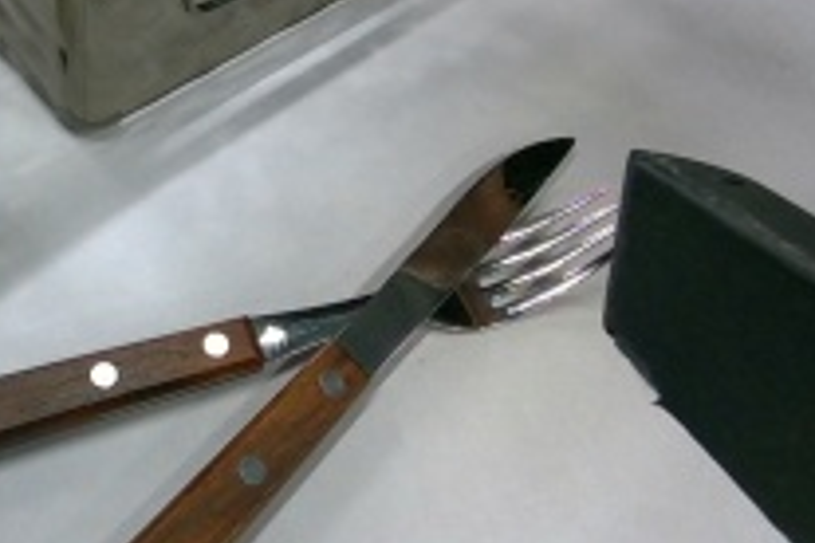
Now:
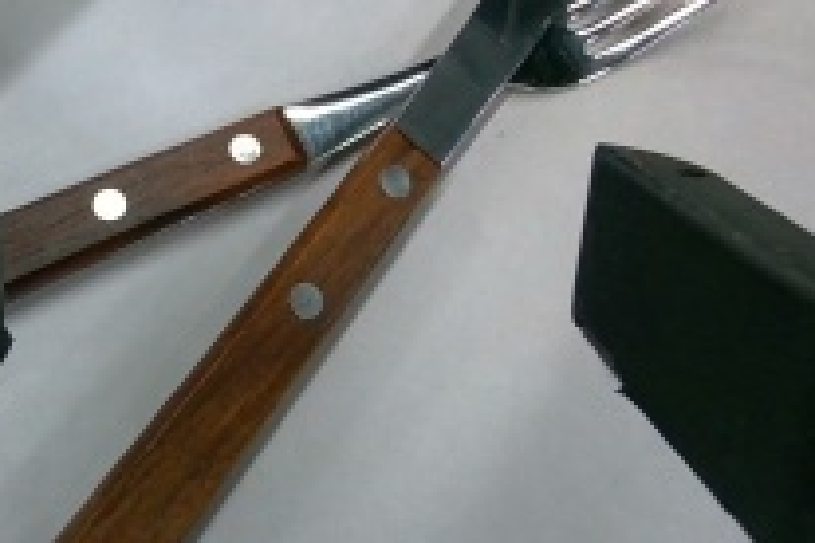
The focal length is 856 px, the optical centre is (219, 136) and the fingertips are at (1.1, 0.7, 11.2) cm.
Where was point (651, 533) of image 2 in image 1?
out of view
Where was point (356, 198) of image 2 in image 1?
[300, 392]
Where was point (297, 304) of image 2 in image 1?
[244, 472]
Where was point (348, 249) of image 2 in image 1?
[290, 433]
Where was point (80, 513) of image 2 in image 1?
out of view
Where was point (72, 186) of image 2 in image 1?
[76, 357]
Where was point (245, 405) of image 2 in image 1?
out of view
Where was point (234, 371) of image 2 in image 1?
[187, 521]
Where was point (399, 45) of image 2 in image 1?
[345, 282]
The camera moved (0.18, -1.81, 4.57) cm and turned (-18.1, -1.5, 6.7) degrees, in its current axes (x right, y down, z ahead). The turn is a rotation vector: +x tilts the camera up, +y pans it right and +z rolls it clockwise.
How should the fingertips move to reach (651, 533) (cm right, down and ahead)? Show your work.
Match in image 1: out of view, so can't triangulate
Depth by eye ≈ 14.3 cm
Right of the camera = (x − centre x) × depth / focal length = (651 − 219) × 14.3 / 856 = 7.2 cm
Down from the camera = (y − centre y) × depth / focal length = (533 − 136) × 14.3 / 856 = 6.6 cm
From the fingertips = (right, down, depth) − fingertips = (7.2, 6.6, 14.3) − (1.1, 0.7, 11.2) = (6.1, 5.9, 3.1) cm
Would closing now pinch that exact spot? no
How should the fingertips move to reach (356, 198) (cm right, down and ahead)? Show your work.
Match in image 1: (300, 392)
Lens distortion: small
With the camera's turn undone = (300, 392) rotated by (18.1, 1.5, -6.7) degrees = (332, 103)
Shift in y = 103 − 198 = -95 px
Pixels from centre = 103 − 136 = -33 px
Depth = (focal length × move down − pixels from centre × move ahead) / shift = (856 × (-1.81) − (-33) × 4.57) / (-95) = (-1549.36 − (-150.81)) / (-95) = -1398.55 / (-95) = 14.7 cm
Right of the camera = (x − centre x) × depth / focal length = (356 − 219) × 14.7 / 856 = 2.4 cm
Down from the camera = (y − centre y) × depth / focal length = (198 − 136) × 14.7 / 856 = 1.1 cm
From the fingertips = (right, down, depth) − fingertips = (2.4, 1.1, 14.7) − (1.1, 0.7, 11.2) = (1.3, 0.4, 3.5) cm
Would closing now pinch that exact spot? no
